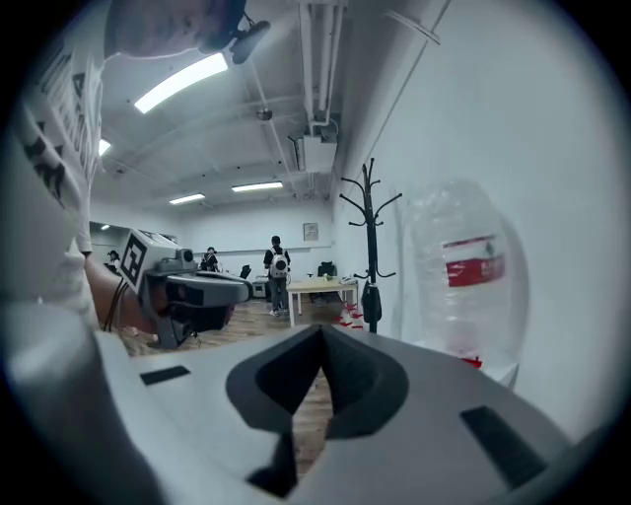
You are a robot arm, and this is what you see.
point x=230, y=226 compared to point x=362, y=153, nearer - Point x=362, y=153.
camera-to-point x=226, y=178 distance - 3.26 m.
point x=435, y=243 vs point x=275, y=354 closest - Point x=275, y=354.
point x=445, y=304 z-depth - 0.29 m.
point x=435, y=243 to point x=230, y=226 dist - 5.10 m.
